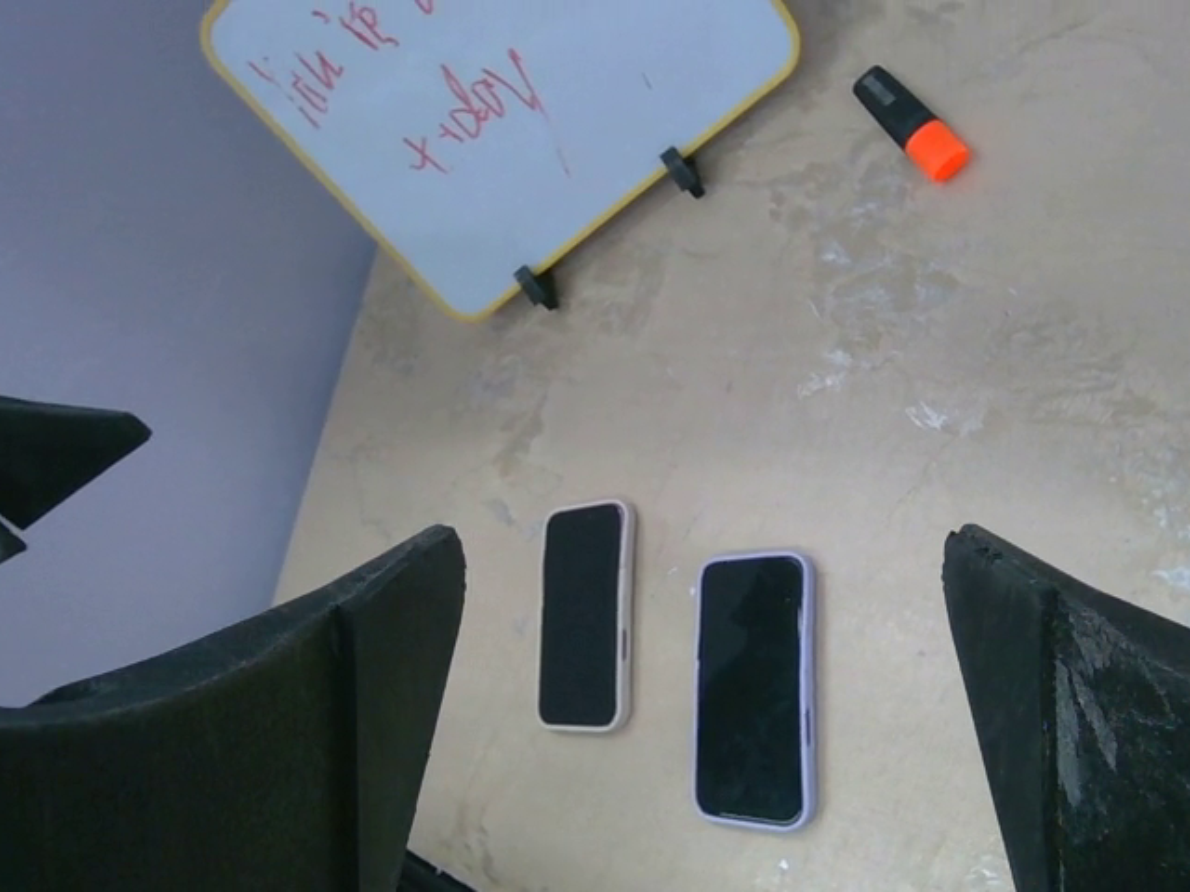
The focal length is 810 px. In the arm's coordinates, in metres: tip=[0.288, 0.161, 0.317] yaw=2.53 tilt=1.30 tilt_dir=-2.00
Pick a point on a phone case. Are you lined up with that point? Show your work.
Phone case: pixel (781, 552)
Where the gripper would land if it went straight down: (1060, 670)
Offset right in the image ≈ -0.141 m
Offset up in the image ≈ 0.074 m
Image right, in the arm's axes = (cos(yaw), sin(yaw)) = (cos(2.53), sin(2.53)) = (-0.819, 0.574)
Image up, in the arm's axes = (-sin(yaw), cos(yaw)) = (-0.574, -0.819)
Move = offset right · image right + offset up · image up = -0.141 · (-0.819, 0.574) + 0.074 · (-0.574, -0.819) = (0.073, -0.142) m
Target = tip + move = (0.288, 0.161) + (0.073, -0.142) = (0.361, 0.019) m
Distance to move = √(0.073² + (-0.142)²) = 0.160 m
Lined up (within 0.02 m)? 0.160 ≥ 0.02, so no
